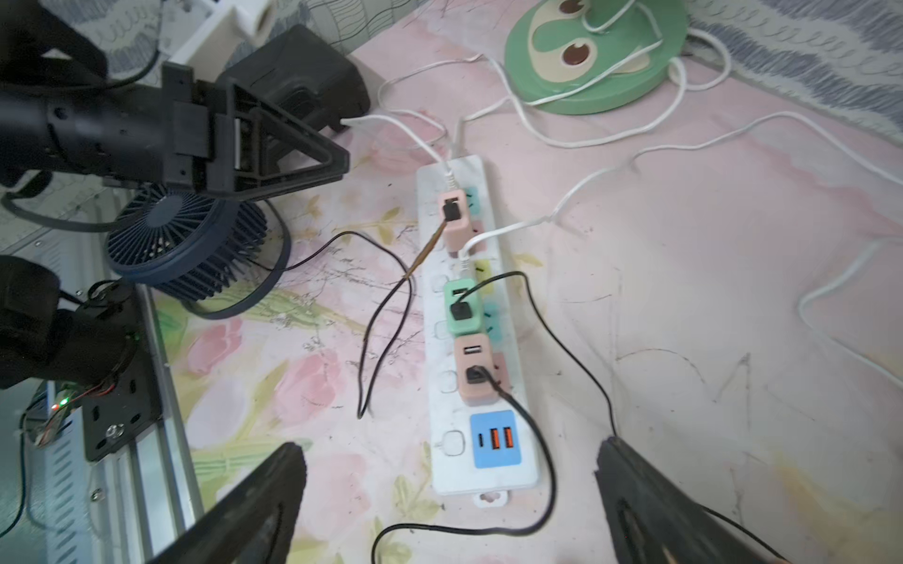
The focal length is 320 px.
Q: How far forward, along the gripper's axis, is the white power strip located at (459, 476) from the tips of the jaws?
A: 8.3 centimetres
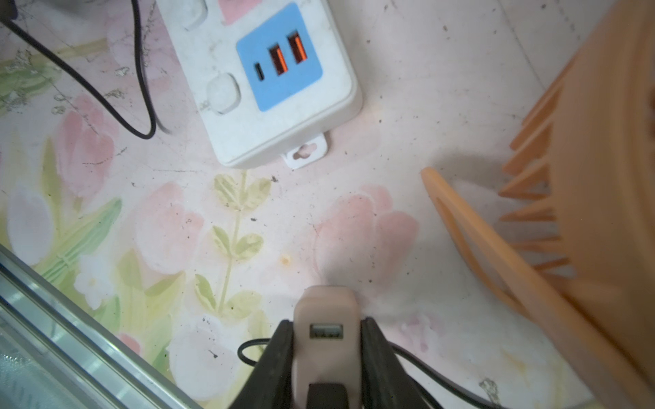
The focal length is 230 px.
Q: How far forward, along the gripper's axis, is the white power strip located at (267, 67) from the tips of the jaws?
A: 6.0 centimetres
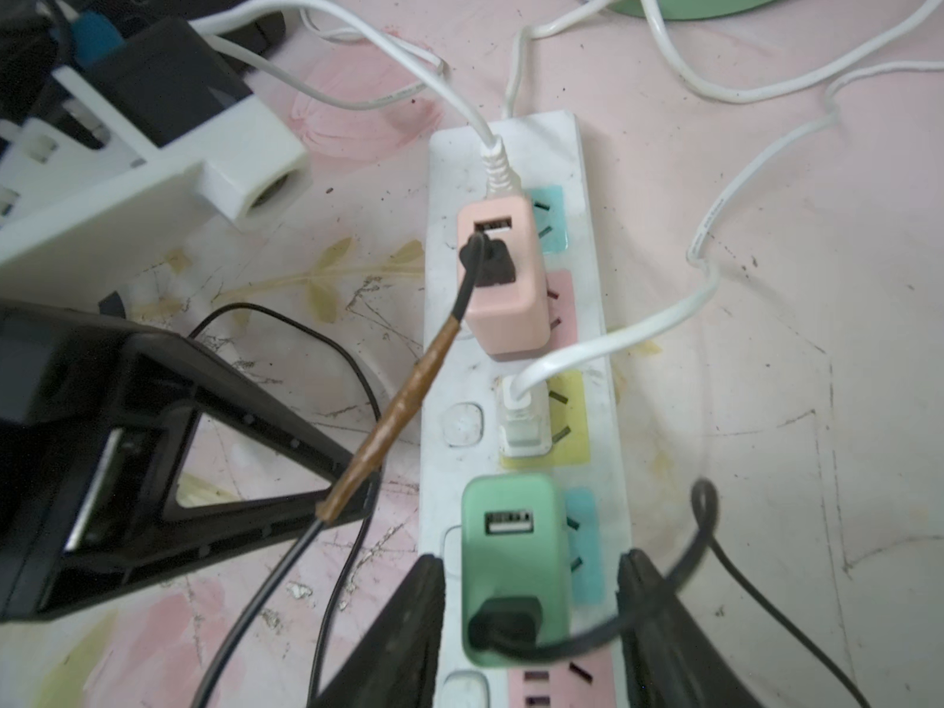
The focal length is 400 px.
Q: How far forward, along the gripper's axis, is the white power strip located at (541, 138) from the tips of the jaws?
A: 16.8 centimetres
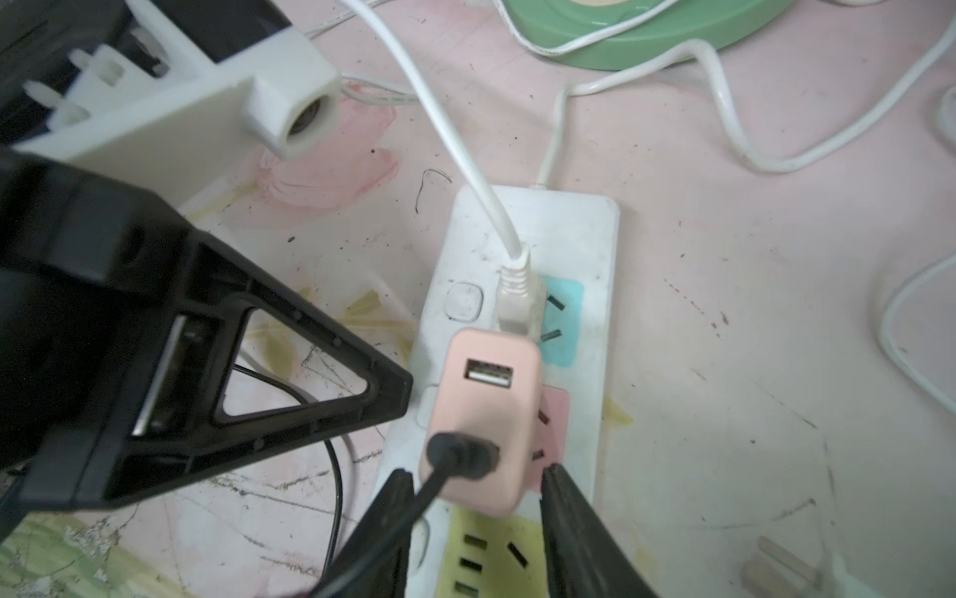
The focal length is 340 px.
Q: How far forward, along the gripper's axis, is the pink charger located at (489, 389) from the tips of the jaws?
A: 0.6 centimetres
